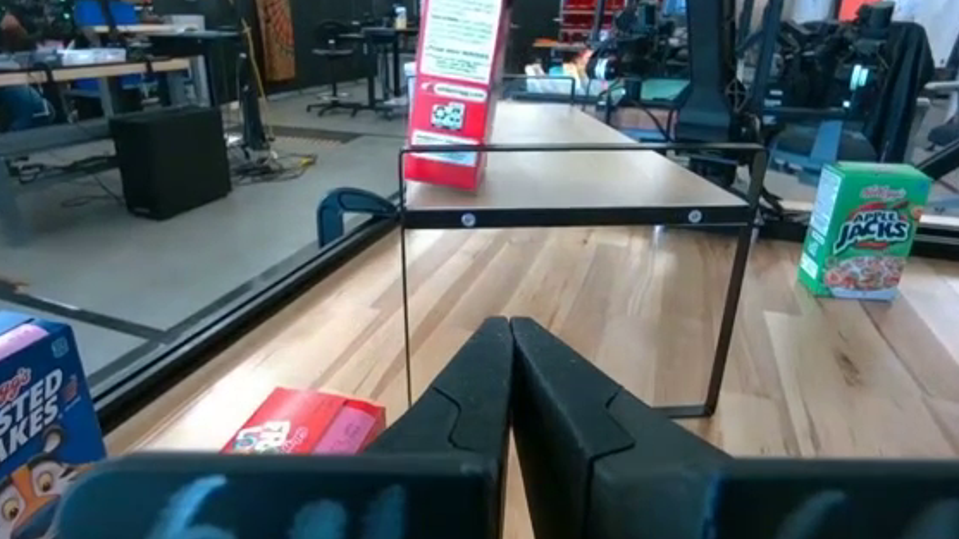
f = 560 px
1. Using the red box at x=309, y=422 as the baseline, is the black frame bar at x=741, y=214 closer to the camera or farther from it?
farther
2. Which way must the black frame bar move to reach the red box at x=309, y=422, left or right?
left
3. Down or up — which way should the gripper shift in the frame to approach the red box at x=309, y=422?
down
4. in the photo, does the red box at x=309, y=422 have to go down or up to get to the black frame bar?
up
